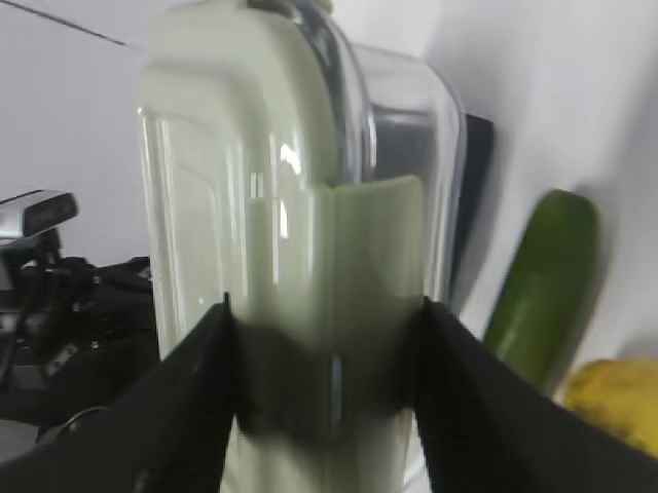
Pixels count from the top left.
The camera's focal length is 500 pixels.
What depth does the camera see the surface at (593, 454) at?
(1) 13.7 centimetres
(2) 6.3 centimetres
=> 2
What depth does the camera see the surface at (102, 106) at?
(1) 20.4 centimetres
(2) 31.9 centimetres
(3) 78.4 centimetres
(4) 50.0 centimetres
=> 3
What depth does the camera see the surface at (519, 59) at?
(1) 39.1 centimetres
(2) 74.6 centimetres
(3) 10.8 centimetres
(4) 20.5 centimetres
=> 1
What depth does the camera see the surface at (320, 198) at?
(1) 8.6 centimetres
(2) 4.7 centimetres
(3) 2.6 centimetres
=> 1
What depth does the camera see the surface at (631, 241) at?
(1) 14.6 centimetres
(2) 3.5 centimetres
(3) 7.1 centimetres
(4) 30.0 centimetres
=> 4
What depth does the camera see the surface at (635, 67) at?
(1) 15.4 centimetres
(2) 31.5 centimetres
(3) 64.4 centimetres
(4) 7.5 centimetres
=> 2
